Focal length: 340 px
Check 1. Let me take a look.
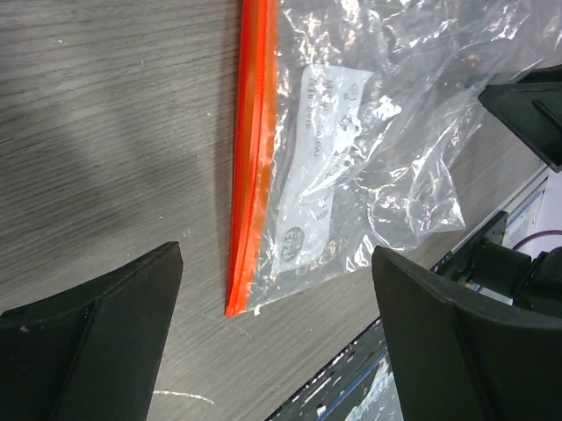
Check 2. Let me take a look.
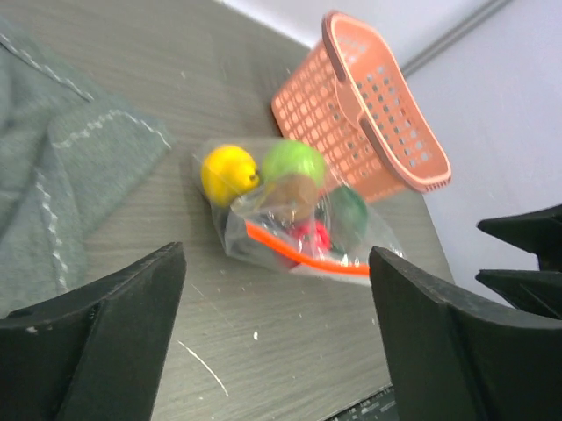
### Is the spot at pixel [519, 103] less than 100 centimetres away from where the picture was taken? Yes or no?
yes

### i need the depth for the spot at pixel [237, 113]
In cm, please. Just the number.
54.3

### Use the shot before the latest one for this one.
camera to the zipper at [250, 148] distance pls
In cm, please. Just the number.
17.2

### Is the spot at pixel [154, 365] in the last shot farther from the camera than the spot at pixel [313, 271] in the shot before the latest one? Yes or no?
no

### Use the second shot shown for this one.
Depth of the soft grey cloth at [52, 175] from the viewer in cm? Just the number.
30.7

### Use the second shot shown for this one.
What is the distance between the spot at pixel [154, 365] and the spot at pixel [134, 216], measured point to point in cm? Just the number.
28.6

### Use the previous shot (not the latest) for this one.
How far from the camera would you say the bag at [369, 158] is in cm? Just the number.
26.5

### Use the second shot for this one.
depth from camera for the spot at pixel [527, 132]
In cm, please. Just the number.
76.7

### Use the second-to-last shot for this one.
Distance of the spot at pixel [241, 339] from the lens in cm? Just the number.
23.7

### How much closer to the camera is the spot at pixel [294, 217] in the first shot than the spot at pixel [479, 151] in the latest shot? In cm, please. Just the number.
60.8

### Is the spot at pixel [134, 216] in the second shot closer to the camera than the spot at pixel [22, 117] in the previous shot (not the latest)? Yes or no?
no

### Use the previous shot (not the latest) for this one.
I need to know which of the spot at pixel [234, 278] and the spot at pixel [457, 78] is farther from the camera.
spot at pixel [457, 78]

